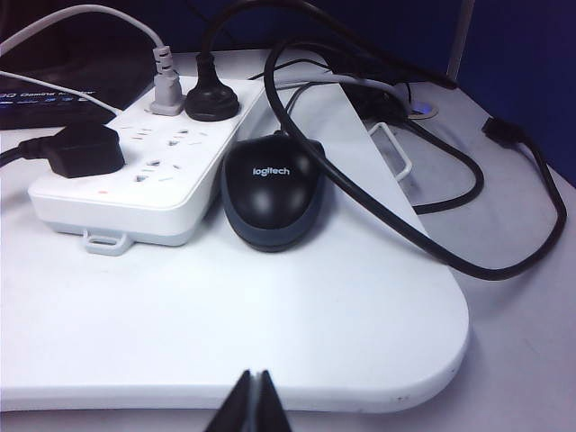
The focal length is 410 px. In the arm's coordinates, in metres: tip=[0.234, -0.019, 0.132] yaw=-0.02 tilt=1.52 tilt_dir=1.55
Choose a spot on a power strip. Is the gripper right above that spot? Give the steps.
Power strip: at (145, 171)
Where the gripper would land: below the image
Offset right in the image ≈ -0.079 m
Offset up in the image ≈ 0.147 m
Image right, in the arm's axes = (cos(yaw), sin(yaw)) = (cos(-0.02), sin(-0.02)) = (1.000, -0.020)
Image up, in the arm's axes = (-sin(yaw), cos(yaw)) = (0.020, 1.000)
Move = offset right · image right + offset up · image up = -0.079 · (1.000, -0.020) + 0.147 · (0.020, 1.000) = (-0.076, 0.149) m
Goal = tip + move = (0.234, -0.019) + (-0.076, 0.149) = (0.158, 0.130) m
Length of the move = √((-0.076)² + 0.149²) = 0.167 m
Lined up (within 0.02 m)? 0.167 ≥ 0.02, so no
